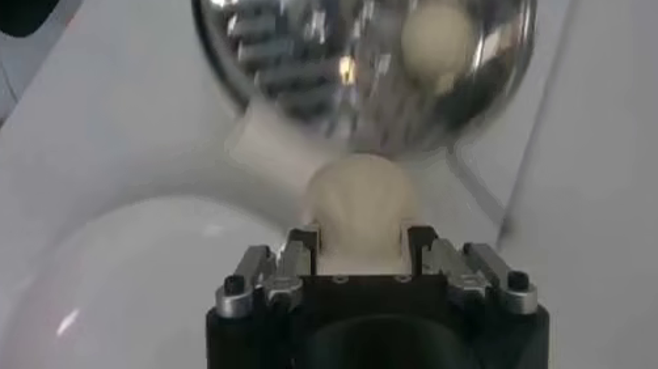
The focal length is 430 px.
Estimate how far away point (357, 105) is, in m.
0.398
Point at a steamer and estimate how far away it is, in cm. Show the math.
Location: (313, 33)
Edge pixels: (198, 22), (534, 22)
Size in pixels = 534 - 198 = 336 px
Actual size ≈ 29.5 cm
Distance from the camera = focal length * actual size / size in pixels = 430 * 29.5 / 336 = 37.8 cm
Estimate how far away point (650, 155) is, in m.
0.665
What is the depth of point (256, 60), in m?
0.372
